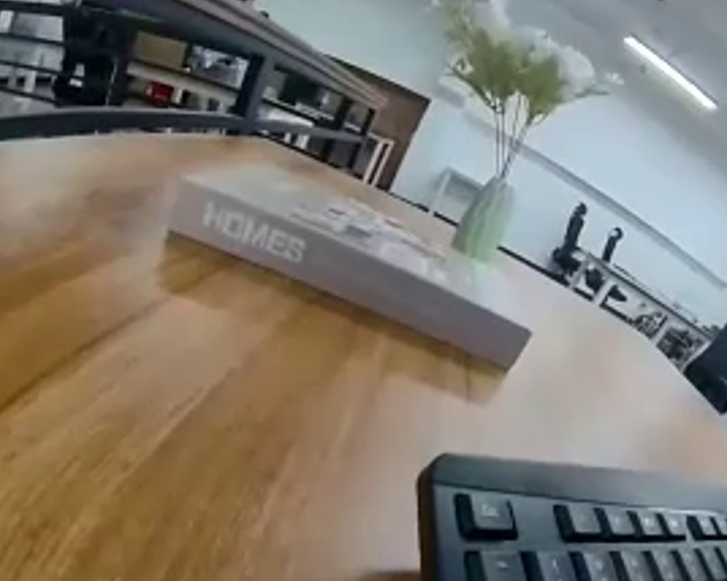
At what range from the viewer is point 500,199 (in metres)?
0.474

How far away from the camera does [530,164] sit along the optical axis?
533.2cm

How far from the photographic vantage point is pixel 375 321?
11.57 inches

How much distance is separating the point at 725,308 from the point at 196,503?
23.197 ft

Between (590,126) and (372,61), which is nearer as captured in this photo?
(590,126)

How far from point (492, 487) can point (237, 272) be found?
23.4 cm

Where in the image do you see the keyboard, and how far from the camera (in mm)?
(671, 560), 82 mm

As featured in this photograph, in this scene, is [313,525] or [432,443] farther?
[432,443]

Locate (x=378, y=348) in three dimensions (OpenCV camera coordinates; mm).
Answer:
(9, 36, 259)

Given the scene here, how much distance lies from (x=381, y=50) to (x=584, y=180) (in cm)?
318.2

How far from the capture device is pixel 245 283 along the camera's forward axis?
0.279 meters

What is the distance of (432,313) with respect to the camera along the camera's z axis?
0.304 m

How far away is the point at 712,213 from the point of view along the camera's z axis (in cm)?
456.0

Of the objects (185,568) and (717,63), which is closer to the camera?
(185,568)

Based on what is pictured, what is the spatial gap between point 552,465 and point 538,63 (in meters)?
0.416

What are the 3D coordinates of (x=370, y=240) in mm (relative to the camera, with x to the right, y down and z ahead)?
(5, -39, 334)

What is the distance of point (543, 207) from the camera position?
17.786 ft

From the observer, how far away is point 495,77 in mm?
429
